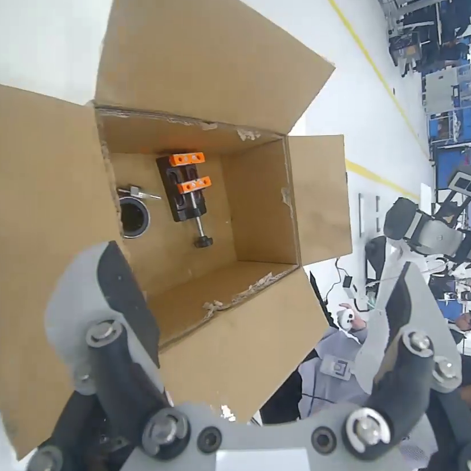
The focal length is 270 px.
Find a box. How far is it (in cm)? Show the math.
Location: (202, 45)
Endpoints: (110, 17), (171, 396)
Size in pixels = √((171 - 110)² + (396 - 17)²) = 384 px
Real size ≈ 31.3 cm
Distance = focal length · real size / size in pixels = 270 · 31.3 / 384 = 22.0 cm
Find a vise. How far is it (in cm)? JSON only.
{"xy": [186, 194], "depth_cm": 45.2}
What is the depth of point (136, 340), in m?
0.079
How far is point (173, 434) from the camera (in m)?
0.059
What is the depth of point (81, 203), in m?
0.202
